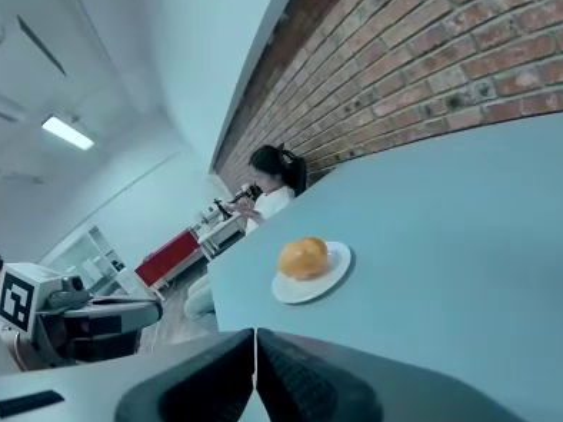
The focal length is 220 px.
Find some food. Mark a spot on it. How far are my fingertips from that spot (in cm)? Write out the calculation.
Where the fingertips would meet: pixel (243, 323), depth ≈ 10.7 cm
Food: pixel (305, 259), depth ≈ 33.5 cm
Forward = object depth - fingertip depth = 33.5 - 10.7 = 22.8 cm
Right of the fingertips ≈ 8.3 cm
Down from the fingertips ≈ 0.7 cm
Total distance = sqrt(forward^2 + right^2 + down^2) = sqrt(22.8^2 + 8.3^2 + 0.7^2) = 24.3 cm
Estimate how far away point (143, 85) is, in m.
2.88
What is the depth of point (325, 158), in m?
1.13
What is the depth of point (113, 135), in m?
3.64
